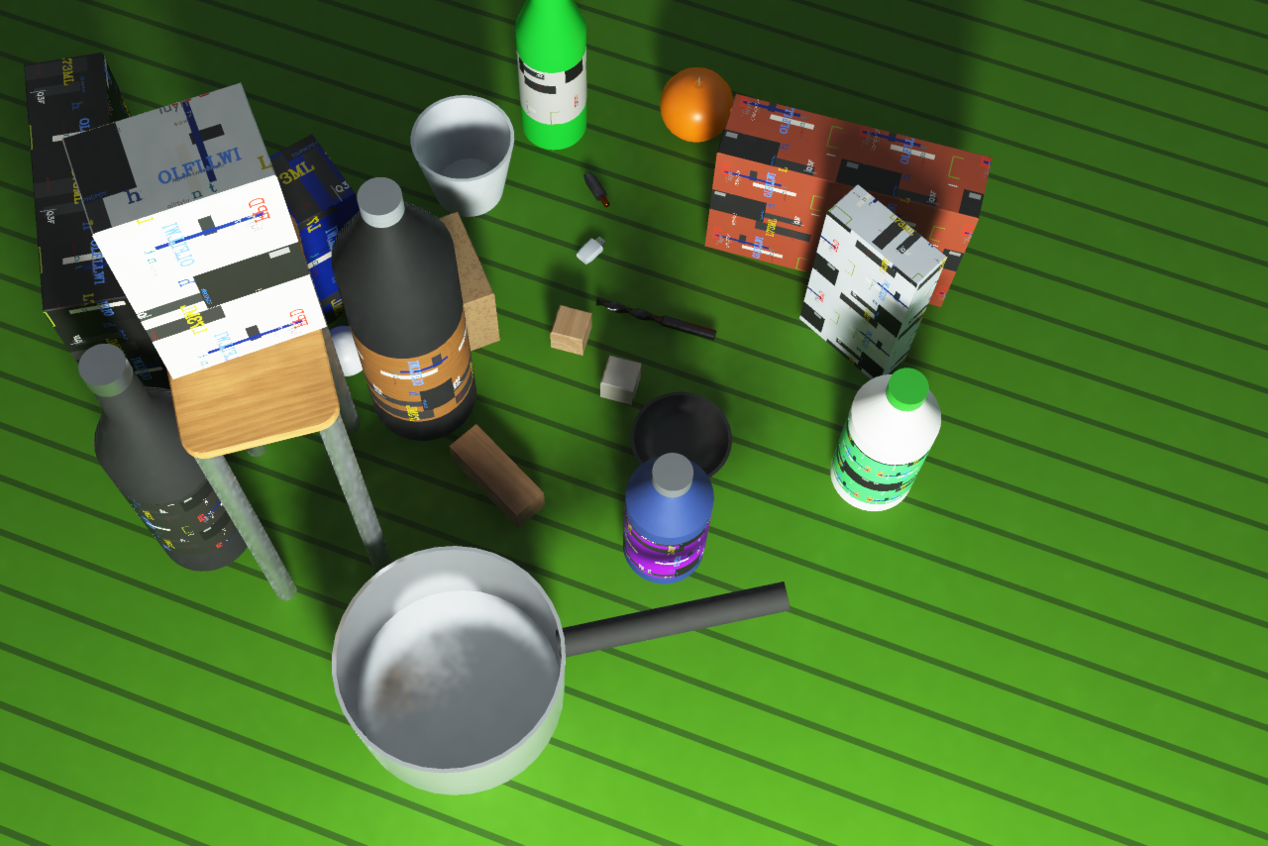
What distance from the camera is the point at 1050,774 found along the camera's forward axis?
3.980ft

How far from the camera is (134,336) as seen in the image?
3.612 ft

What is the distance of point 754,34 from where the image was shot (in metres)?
1.493

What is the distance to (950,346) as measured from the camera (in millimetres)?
1363

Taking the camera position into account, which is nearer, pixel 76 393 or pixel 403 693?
pixel 403 693

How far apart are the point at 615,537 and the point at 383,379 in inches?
9.05

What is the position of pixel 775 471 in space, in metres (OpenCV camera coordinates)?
(0.118, 0.040, 1.311)

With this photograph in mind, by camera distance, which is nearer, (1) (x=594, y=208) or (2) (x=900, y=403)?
(2) (x=900, y=403)

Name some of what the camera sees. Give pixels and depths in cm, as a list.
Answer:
- cup (464, 152): 141.6 cm

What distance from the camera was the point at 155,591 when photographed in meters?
1.255

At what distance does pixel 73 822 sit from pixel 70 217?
45.6 cm

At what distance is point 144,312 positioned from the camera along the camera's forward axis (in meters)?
0.904

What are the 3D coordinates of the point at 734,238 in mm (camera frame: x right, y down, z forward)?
(88, -162, 1371)

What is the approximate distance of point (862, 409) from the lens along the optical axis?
3.920 feet

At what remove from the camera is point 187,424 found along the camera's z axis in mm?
970

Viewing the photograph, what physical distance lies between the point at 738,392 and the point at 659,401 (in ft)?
0.239

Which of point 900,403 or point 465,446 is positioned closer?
point 900,403

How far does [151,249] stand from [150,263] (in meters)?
0.013
